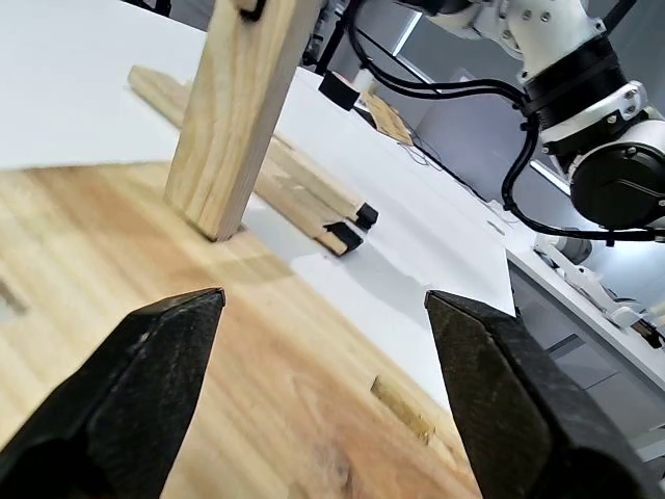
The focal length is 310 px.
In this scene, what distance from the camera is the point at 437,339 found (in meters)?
0.09

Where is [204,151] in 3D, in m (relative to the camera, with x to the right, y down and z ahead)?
(-0.073, -0.069, 0.181)

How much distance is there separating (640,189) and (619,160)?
0.99 inches

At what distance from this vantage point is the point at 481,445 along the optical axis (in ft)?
0.21

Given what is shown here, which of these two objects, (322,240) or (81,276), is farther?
(322,240)

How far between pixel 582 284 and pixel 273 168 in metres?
0.84

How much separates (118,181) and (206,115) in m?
0.07

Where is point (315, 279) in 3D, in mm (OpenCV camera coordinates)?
(-13, 5, 241)

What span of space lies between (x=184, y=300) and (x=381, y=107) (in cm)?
96.3

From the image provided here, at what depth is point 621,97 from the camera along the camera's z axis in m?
0.23

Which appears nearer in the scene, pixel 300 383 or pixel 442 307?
pixel 442 307

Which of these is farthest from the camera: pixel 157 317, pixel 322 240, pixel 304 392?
pixel 322 240

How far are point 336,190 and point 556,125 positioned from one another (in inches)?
7.99

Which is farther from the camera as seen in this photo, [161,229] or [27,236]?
[161,229]

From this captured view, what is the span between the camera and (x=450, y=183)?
2.917 feet

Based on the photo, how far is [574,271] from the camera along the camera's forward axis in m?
0.80

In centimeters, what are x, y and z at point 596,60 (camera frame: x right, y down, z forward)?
(19.0, -15.2, 22.4)

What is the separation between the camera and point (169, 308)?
0.07 metres

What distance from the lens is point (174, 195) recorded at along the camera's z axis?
0.19 meters

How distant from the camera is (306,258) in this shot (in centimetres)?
25.6

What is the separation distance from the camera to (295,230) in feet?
0.92

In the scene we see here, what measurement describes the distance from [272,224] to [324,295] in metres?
0.08

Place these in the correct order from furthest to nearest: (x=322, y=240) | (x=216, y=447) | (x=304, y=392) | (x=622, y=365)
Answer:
1. (x=622, y=365)
2. (x=322, y=240)
3. (x=304, y=392)
4. (x=216, y=447)
